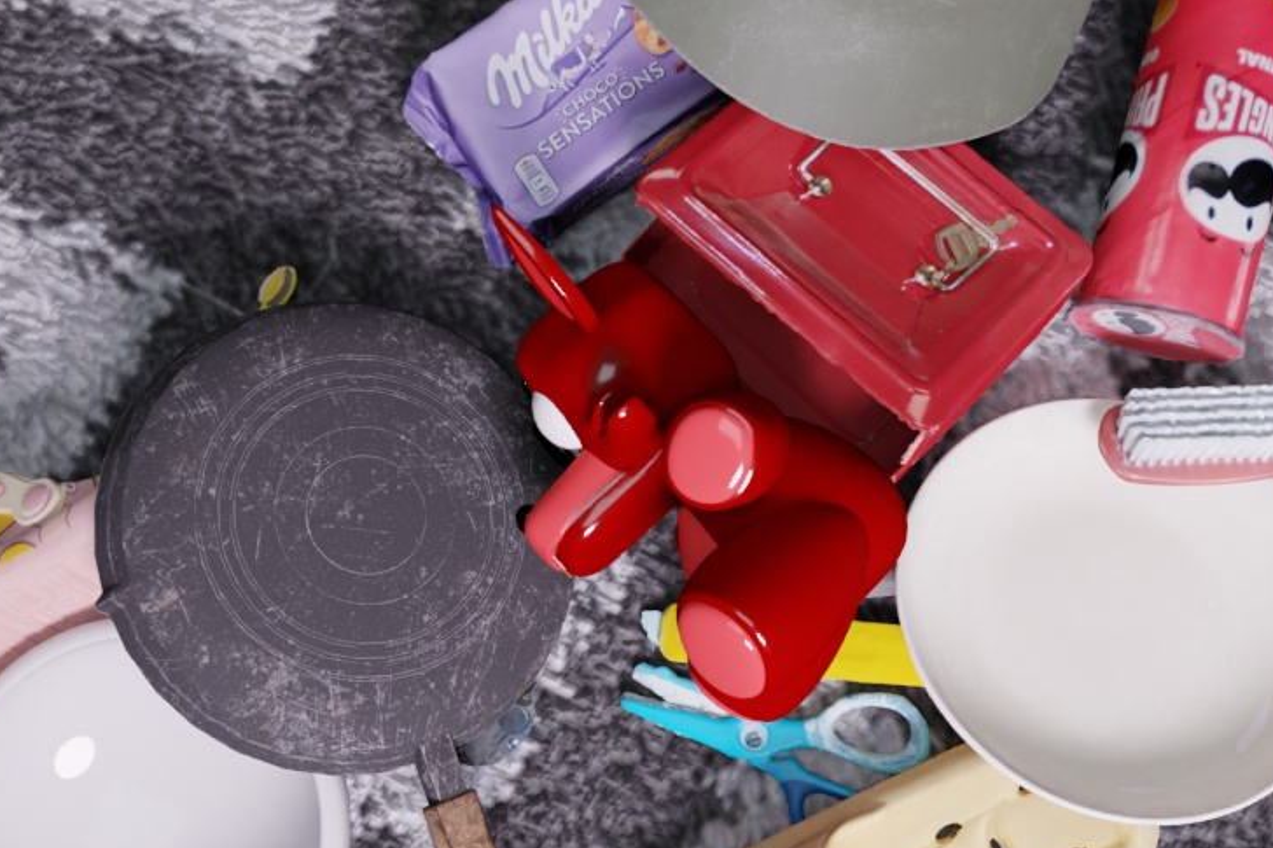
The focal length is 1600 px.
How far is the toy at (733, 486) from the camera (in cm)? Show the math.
Edges: (492, 214), (893, 559)
Actual size across the line of sight ≈ 20.7 cm
Size in the image = √((893 − 492)² + (559 − 214)²) = 529 px
Depth = focal length × actual size / size in the image = 1600 × 20.7 / 529 = 62.6 cm
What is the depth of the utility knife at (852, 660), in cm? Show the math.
Edges: (644, 633), (910, 656)
Actual size across the line of sight ≈ 11.5 cm
Size in the image = √((910 − 644)² + (656 − 633)²) = 267 px
Depth = focal length × actual size / size in the image = 1600 × 11.5 / 267 = 68.9 cm
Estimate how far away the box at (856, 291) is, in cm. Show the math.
Edges: (689, 136), (994, 383)
Actual size across the line of sight ≈ 16.6 cm
Size in the image = √((994 − 689)² + (383 − 136)²) = 392 px
Depth = focal length × actual size / size in the image = 1600 × 16.6 / 392 = 67.8 cm
